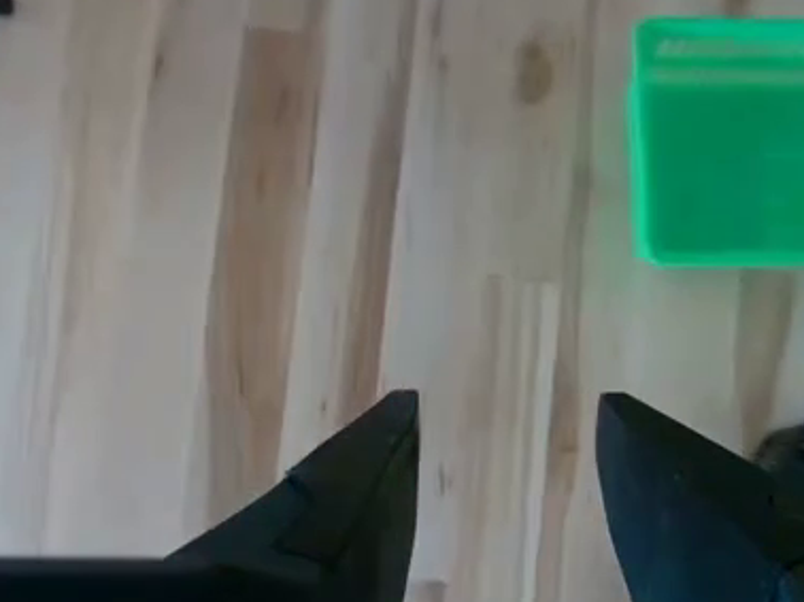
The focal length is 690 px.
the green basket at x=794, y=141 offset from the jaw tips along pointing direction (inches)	10.9
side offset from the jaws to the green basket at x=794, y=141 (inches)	6.6 to the right
